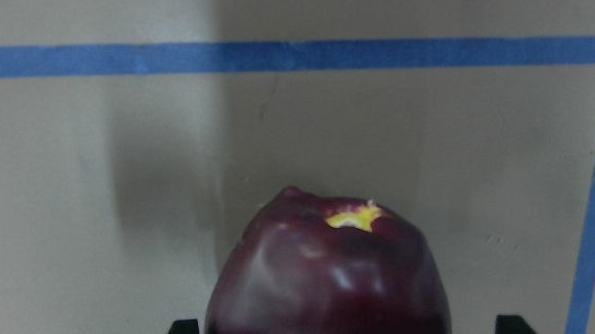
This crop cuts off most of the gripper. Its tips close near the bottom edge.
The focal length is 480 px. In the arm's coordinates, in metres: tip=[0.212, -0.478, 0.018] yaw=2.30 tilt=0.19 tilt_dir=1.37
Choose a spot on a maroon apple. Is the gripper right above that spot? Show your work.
Maroon apple: pixel (326, 287)
Where the gripper would land: (344, 327)
Offset right in the picture ~ -0.007 m
Offset up in the picture ~ 0.022 m
Picture right, in the arm's axes = (cos(yaw), sin(yaw)) = (cos(2.30), sin(2.30)) = (-0.666, 0.746)
Picture up, in the arm's axes = (-sin(yaw), cos(yaw)) = (-0.746, -0.666)
Move = offset right * picture right + offset up * picture up = -0.007 * (-0.666, 0.746) + 0.022 * (-0.746, -0.666) = (-0.012, -0.020) m
New position = tip + move = (0.212, -0.478) + (-0.012, -0.020) = (0.200, -0.498) m
Distance to move = sqrt((-0.012)**2 + (-0.020)**2) = 0.023 m
Lined up (within 0.02 m)? 0.023 >= 0.02, so no
